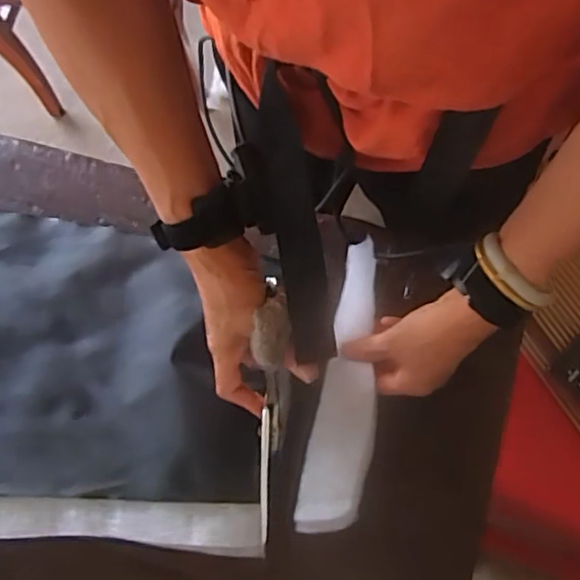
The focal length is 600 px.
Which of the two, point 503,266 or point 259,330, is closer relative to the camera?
point 503,266

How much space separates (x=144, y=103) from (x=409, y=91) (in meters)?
0.17

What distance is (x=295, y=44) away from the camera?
0.30 m

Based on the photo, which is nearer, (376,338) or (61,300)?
(376,338)

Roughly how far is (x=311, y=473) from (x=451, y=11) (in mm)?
362

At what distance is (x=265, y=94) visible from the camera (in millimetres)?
402

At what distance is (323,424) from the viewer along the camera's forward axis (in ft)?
1.61

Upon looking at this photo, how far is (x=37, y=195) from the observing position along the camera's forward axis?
0.67 m

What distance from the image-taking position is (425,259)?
56.6cm

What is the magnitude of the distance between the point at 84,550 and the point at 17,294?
0.777 feet

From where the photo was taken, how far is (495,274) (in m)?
0.40

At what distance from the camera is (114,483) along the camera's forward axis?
1.664 feet

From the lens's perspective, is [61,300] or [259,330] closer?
[259,330]

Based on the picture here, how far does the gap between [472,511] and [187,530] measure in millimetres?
231

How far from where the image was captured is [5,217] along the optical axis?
24.46 inches

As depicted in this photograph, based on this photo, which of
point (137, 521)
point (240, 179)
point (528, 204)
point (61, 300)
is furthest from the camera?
point (61, 300)

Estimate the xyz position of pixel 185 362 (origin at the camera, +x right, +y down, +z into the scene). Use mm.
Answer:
(-87, 62, 533)

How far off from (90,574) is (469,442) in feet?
1.10

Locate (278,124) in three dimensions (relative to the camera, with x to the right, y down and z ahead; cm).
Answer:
(-0.7, -11.3, 41.0)

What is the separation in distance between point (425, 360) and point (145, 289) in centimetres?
26.7

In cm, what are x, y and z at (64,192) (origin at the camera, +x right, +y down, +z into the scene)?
(-23.4, -10.3, 66.3)

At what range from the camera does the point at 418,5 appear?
0.745ft

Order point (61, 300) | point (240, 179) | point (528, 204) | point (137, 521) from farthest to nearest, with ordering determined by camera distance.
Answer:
1. point (61, 300)
2. point (137, 521)
3. point (240, 179)
4. point (528, 204)
